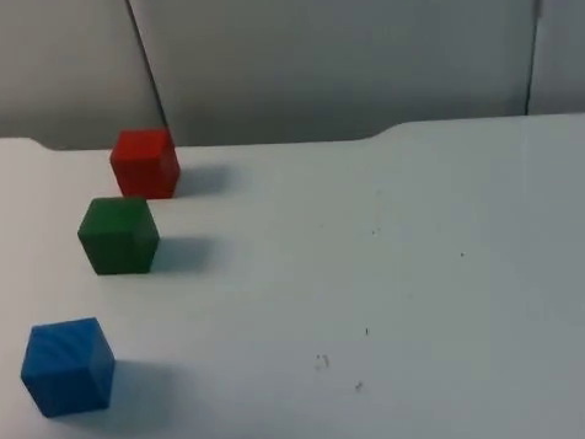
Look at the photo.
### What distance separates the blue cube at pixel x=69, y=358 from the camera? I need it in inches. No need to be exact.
21in

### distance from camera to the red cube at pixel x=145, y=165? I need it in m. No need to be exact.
0.73m

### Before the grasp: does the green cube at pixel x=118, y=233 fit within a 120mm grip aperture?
yes

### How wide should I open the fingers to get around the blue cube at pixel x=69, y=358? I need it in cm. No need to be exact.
7cm

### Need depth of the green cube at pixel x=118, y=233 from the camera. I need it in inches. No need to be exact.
25in

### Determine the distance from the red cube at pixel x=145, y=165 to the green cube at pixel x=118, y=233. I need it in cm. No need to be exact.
11cm

